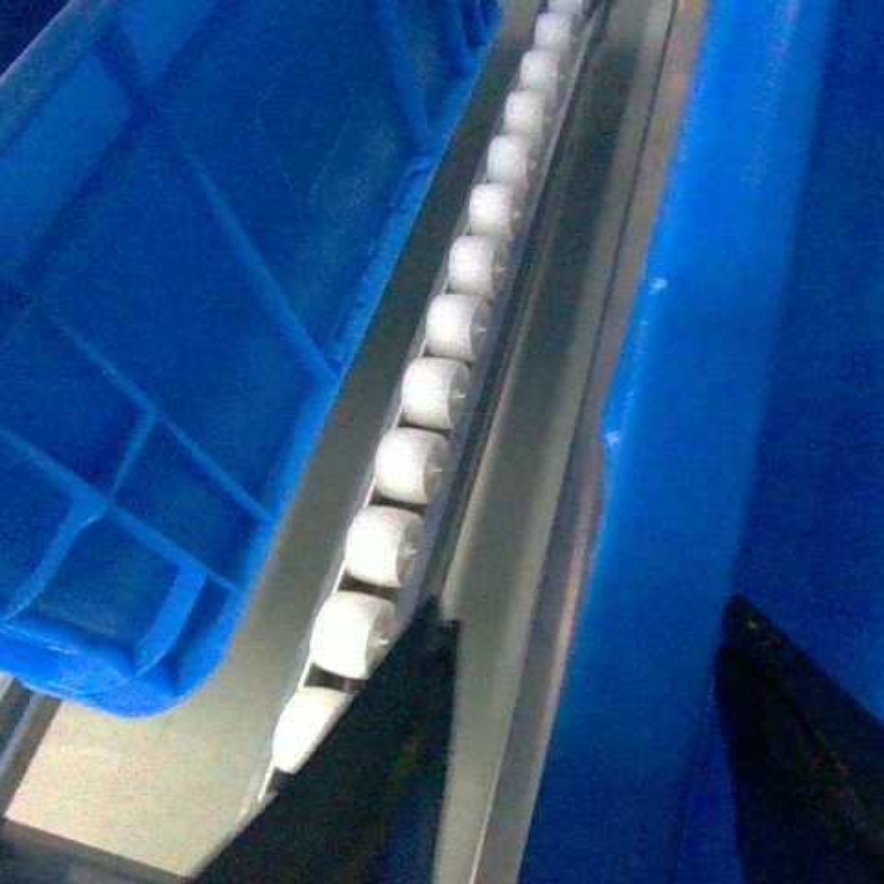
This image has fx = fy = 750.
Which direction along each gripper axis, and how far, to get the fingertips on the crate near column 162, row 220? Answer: 11.1 cm to the left, 2.1 cm up and 14.8 cm forward
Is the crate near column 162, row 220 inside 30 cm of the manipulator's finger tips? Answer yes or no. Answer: Yes
